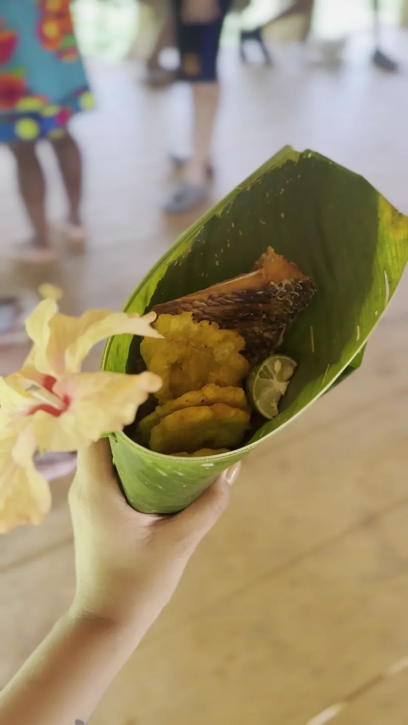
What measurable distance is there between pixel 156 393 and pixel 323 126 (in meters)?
1.81

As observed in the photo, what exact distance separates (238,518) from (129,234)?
847 mm

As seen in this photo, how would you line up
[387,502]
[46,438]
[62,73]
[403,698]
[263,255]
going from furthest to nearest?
[62,73] → [387,502] → [403,698] → [263,255] → [46,438]

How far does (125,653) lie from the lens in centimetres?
48

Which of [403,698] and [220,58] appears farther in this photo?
[220,58]

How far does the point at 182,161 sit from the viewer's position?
1.60 metres

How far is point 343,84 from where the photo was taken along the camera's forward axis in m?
2.17

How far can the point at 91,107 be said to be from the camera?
3.74 feet

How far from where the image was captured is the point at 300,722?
1.94 feet

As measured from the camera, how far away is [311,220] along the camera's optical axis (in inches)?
15.9

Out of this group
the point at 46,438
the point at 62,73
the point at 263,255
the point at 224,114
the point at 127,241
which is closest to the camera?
the point at 46,438

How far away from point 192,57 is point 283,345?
3.78 ft

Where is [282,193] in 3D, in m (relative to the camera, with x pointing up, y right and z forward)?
(0.13, 0.06, 0.41)

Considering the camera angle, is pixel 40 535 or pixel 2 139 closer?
pixel 40 535

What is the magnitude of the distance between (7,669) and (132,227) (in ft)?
3.40

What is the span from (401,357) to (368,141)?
1107mm

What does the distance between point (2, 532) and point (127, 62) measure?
2.20 metres

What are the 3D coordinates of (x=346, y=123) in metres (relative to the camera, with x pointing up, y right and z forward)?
(0.86, 0.52, 1.90)

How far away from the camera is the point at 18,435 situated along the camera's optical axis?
0.25 meters

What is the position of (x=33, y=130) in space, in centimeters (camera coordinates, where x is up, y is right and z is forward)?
(47, -35, 107)

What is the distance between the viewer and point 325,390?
33 centimetres

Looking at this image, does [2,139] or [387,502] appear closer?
[387,502]

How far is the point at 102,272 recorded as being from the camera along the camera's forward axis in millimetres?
1229
